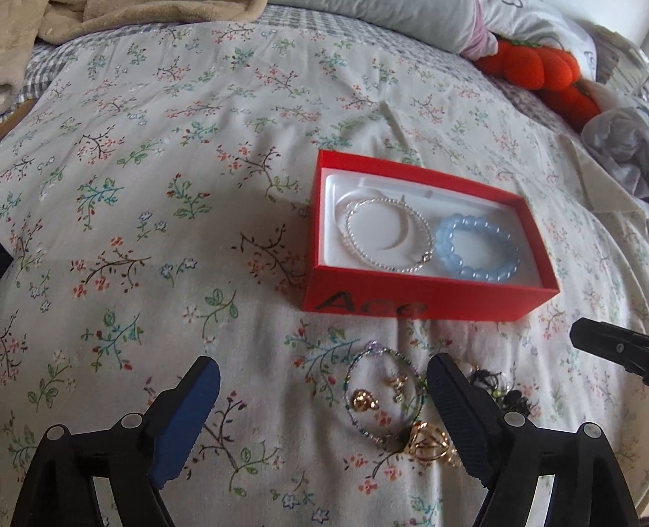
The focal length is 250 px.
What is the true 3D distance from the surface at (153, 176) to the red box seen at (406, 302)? 21.9cm.
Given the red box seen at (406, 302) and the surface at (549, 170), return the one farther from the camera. The surface at (549, 170).
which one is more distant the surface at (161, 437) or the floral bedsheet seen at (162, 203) The floral bedsheet seen at (162, 203).
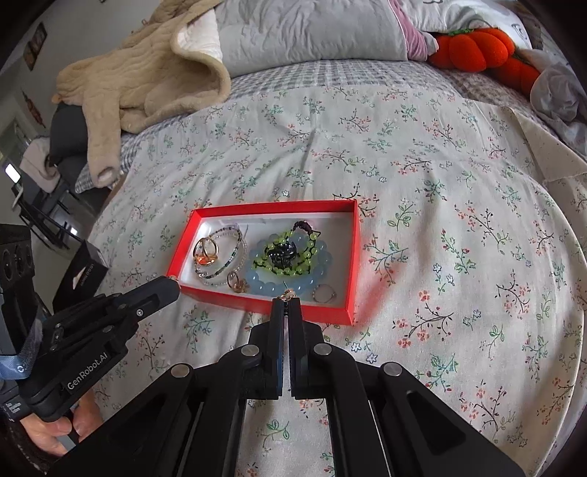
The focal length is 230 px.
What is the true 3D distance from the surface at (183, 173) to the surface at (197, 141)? 12.2cm.
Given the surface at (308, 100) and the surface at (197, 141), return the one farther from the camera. The surface at (197, 141).
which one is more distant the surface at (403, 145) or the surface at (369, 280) The surface at (403, 145).
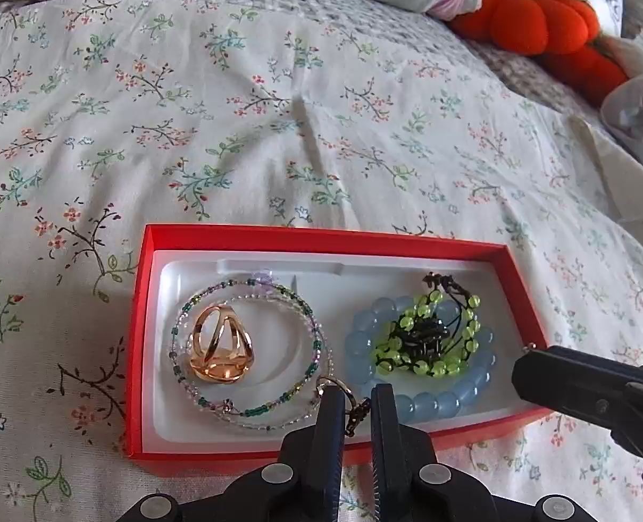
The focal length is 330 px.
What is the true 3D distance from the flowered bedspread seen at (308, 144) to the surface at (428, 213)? 10.8cm.
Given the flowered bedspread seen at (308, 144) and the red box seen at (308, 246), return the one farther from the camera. The flowered bedspread.
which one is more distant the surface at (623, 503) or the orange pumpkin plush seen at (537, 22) The orange pumpkin plush seen at (537, 22).
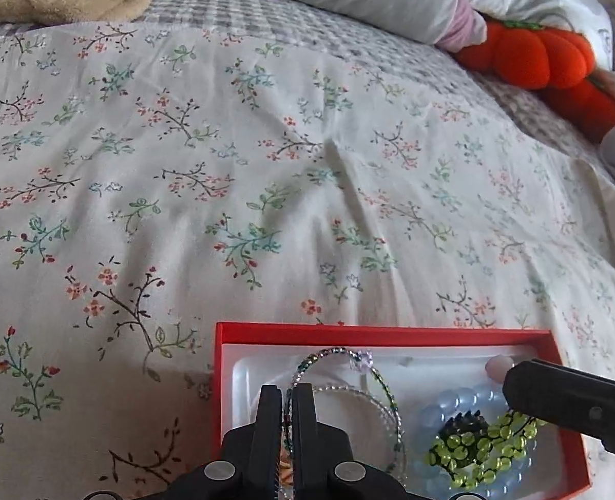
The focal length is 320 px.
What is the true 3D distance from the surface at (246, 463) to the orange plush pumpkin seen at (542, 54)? 84.4cm.
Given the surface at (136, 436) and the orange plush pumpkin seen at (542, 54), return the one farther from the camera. The orange plush pumpkin seen at (542, 54).
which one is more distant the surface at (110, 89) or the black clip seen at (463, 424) The surface at (110, 89).
